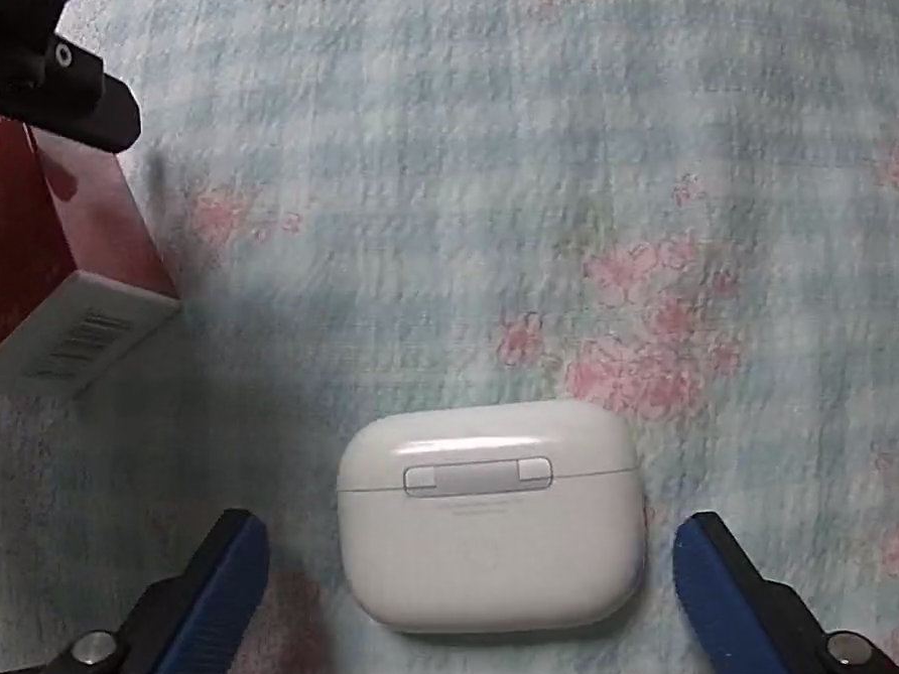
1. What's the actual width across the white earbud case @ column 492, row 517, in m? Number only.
0.058
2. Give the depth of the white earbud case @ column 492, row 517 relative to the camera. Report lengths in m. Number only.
0.108
